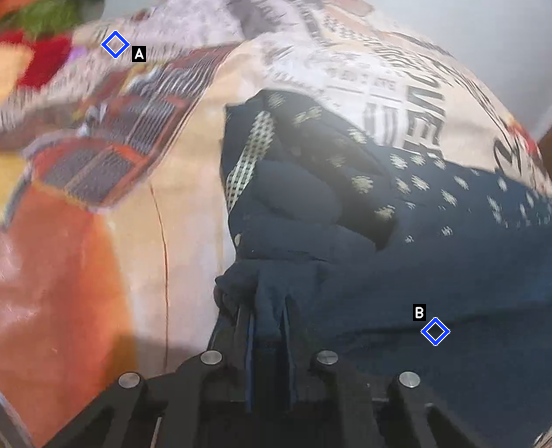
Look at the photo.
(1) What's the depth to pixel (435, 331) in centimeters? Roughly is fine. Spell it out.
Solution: eleven centimetres
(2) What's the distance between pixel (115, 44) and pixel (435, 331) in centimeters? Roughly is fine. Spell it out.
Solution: thirty-nine centimetres
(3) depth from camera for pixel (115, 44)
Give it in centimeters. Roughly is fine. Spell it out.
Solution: twenty-one centimetres
